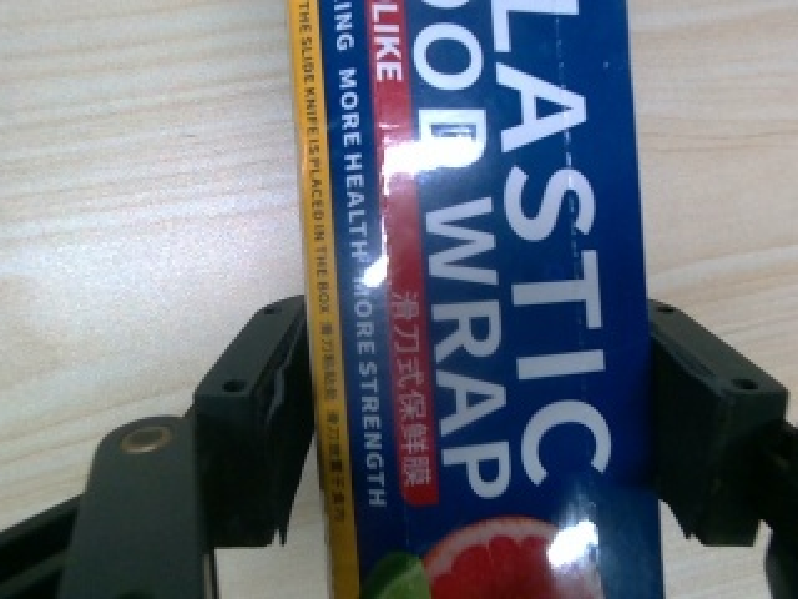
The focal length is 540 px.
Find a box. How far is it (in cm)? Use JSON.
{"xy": [477, 295], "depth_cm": 7.4}
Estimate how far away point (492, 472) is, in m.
0.074
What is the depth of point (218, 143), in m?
0.123
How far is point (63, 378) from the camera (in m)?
0.121
